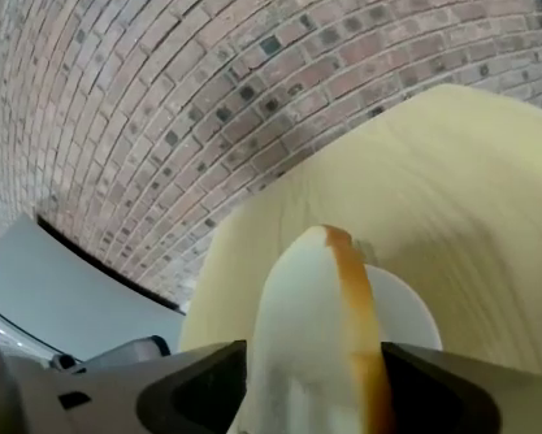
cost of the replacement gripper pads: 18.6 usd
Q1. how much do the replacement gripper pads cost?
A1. 18.6 usd

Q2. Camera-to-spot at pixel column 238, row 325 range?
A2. ~21.9 centimetres

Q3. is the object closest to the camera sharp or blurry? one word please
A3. blurry

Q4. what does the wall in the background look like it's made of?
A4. it looks like it's made of bricks.

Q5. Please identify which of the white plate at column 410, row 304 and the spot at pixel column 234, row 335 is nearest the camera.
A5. The white plate at column 410, row 304

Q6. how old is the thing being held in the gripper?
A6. i can't tell its age from a photo.

